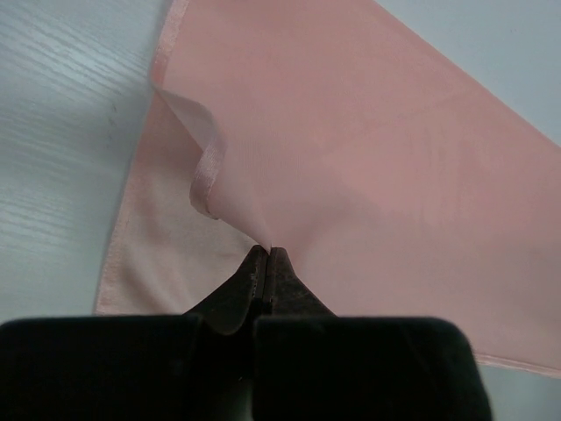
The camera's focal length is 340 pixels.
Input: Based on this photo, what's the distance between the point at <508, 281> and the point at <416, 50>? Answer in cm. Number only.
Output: 27.1
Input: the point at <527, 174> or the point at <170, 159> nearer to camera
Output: point at <170, 159>
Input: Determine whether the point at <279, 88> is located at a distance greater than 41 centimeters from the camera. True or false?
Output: False.
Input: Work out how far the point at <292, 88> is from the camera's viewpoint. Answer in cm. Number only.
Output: 21.9
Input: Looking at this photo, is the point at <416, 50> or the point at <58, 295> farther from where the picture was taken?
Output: point at <416, 50>
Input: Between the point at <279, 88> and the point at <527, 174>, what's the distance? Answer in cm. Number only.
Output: 28.3
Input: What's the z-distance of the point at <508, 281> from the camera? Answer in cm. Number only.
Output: 36.9
